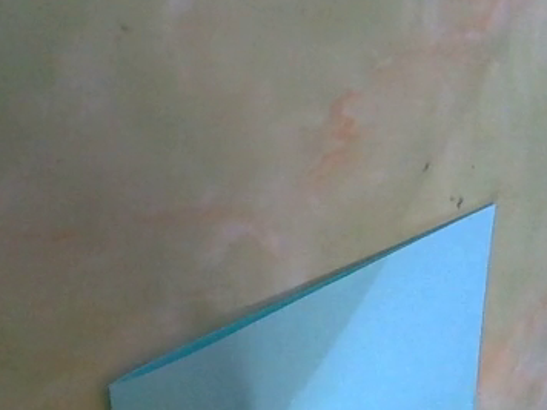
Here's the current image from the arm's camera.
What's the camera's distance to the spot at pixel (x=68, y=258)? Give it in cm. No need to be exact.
7cm.
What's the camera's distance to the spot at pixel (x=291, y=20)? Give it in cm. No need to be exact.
8cm.
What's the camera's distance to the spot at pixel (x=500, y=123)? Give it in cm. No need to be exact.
13cm.
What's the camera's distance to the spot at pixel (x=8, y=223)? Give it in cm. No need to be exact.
6cm.
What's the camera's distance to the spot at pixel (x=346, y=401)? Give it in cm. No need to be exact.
11cm.
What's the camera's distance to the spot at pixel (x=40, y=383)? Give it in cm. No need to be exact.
7cm.
